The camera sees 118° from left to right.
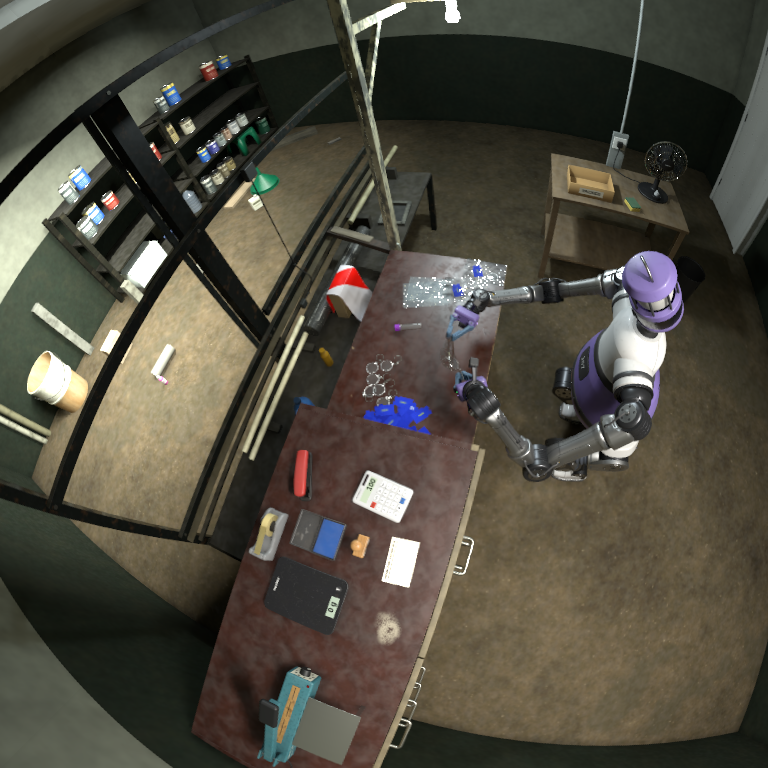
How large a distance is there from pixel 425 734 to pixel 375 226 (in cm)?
270.6

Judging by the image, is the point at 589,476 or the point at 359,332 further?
the point at 589,476

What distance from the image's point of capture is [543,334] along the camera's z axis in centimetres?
213.8

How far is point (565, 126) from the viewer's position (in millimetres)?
3056

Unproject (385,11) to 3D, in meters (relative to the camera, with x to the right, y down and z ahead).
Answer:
(0.006, -1.455, 0.936)

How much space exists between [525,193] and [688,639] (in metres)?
3.412

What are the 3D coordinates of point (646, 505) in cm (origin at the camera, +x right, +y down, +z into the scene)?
(141.2, 65.4, 158.6)

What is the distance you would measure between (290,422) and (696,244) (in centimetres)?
344.0

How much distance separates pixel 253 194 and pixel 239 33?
7.543ft

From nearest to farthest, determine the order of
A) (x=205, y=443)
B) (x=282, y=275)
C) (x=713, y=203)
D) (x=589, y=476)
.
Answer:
1. (x=282, y=275)
2. (x=589, y=476)
3. (x=205, y=443)
4. (x=713, y=203)

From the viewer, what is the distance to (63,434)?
8.277 ft

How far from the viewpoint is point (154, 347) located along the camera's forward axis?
2.698 metres

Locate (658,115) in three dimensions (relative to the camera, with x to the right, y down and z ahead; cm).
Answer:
(285.9, -279.7, 240.1)

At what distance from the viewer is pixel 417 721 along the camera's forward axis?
1.313m

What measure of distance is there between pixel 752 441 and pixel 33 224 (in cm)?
573.6

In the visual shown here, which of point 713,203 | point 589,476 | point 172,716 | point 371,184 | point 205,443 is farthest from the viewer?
point 713,203

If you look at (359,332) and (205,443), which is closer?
(359,332)

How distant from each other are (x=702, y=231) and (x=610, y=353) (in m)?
2.856

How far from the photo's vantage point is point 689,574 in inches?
53.23

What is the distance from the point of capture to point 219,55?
3099 mm

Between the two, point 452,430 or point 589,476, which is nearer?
point 452,430

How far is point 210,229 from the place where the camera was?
3288 millimetres

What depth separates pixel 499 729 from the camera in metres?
1.226
